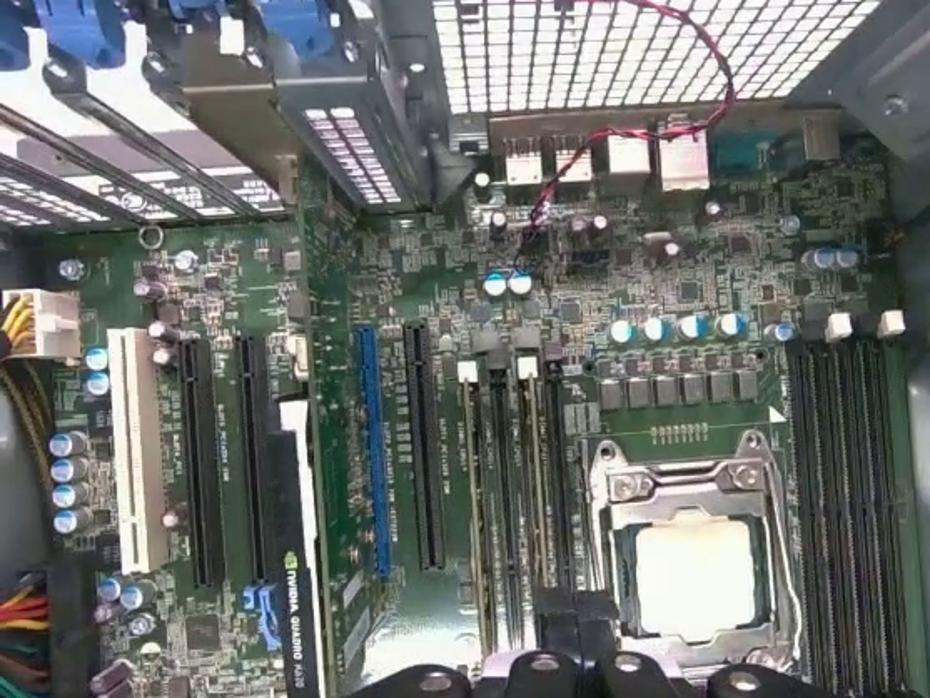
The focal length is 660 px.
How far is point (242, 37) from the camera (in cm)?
13.6
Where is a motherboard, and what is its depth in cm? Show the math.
Pixel: (513, 404)
Opposite edges: (69, 478), (902, 406)
Size in pixels = √((902 - 69)² + (478 - 406)²) = 836 px
Actual size ≈ 31.0 cm
Depth = focal length · actual size / size in pixels = 660 · 31.0 / 836 = 24.5 cm
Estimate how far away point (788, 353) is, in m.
0.25
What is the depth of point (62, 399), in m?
0.24
